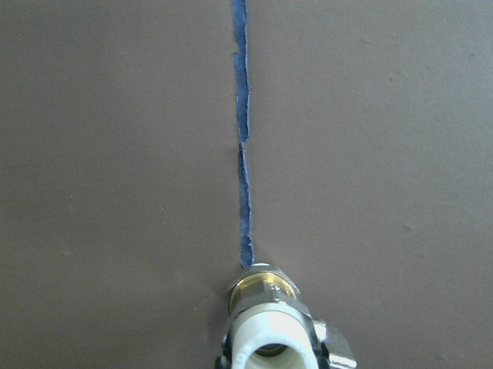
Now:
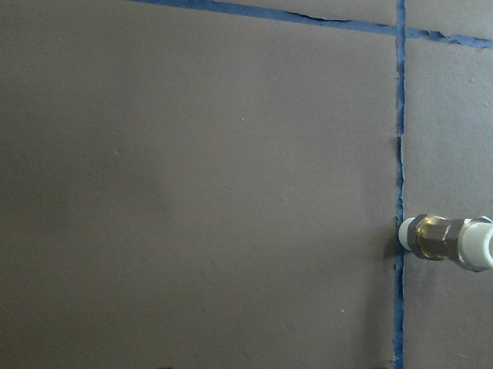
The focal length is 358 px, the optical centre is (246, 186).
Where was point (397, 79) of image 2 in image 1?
[234, 55]
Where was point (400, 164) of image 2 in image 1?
[245, 186]
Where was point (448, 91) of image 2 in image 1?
[323, 62]
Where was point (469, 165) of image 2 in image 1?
[362, 176]
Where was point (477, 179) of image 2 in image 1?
[376, 196]
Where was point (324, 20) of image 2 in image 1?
out of view
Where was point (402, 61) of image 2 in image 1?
[242, 24]
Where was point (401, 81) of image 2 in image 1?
[241, 58]
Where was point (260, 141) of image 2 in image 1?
[23, 172]
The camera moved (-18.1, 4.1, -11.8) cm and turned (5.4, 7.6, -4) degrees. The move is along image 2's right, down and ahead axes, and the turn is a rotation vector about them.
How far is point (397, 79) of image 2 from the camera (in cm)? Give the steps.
Same point in image 1: (234, 55)
Lens distortion: small
Corrected for the turn = (234, 55) rotated by (-5.4, -7.6, 4) degrees = (195, 89)
Shift in x = 195 - 397 = -202 px
Pixels from centre = 195 - 246 = -51 px
Depth = (focal length * move right - pixels from centre * move ahead) / shift = (358 * (-18.1) - (-51) * (-11.8)) / (-202) = (-6479.8 - 601.8) / (-202) = -7081.6 / (-202) = 35.1 cm
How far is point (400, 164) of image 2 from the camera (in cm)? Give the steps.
Same point in image 1: (245, 186)
Lens distortion: small
Corrected for the turn = (245, 186) rotated by (-5.4, -7.6, 4) degrees = (196, 218)
Shift in x = 196 - 400 = -204 px
Pixels from centre = 196 - 246 = -50 px
Depth = (focal length * move right - pixels from centre * move ahead) / shift = (358 * (-18.1) - (-50) * (-11.8)) / (-204) = (-6479.8 - 590) / (-204) = -7069.8 / (-204) = 34.7 cm
